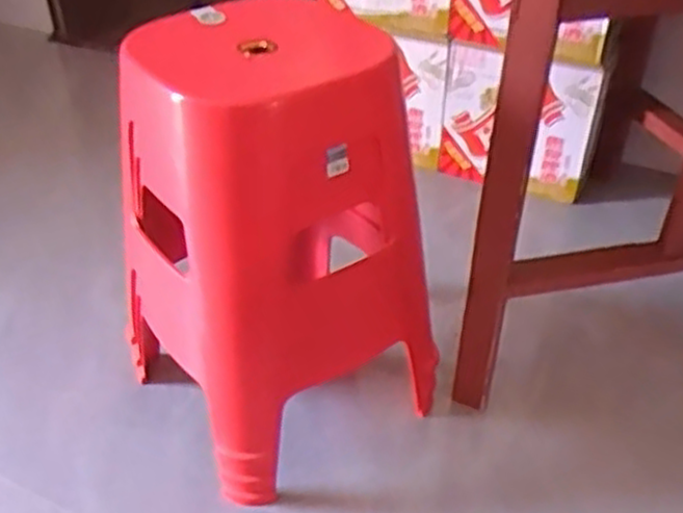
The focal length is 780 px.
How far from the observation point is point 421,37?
164.7cm

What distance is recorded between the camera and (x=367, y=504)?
3.449ft

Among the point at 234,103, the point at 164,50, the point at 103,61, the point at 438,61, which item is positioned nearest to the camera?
the point at 234,103

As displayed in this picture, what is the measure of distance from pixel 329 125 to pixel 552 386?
2.953ft

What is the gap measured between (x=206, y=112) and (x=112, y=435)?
59.9cm

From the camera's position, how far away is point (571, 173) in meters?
1.646

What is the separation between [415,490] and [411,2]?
997 millimetres

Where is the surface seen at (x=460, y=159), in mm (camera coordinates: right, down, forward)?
(260, -209, 1756)

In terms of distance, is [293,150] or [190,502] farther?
[190,502]

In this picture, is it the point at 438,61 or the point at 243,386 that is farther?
the point at 438,61

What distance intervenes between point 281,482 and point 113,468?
0.274m

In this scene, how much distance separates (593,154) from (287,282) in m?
1.077

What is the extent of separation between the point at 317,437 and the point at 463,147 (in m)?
0.841

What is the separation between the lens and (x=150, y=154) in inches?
37.81

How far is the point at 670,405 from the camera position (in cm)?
141.0

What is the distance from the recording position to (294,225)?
90.3 centimetres

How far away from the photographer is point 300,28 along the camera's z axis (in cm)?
95.3

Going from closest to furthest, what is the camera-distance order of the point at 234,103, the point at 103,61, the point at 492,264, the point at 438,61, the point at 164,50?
the point at 234,103, the point at 164,50, the point at 492,264, the point at 438,61, the point at 103,61

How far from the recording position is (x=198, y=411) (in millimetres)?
1200

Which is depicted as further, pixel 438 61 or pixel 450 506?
pixel 438 61

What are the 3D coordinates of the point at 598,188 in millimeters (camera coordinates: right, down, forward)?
(577, -148, 1795)

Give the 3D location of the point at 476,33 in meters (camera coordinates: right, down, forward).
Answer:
(0.267, -0.439, 1.607)

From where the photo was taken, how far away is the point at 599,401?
1485 millimetres
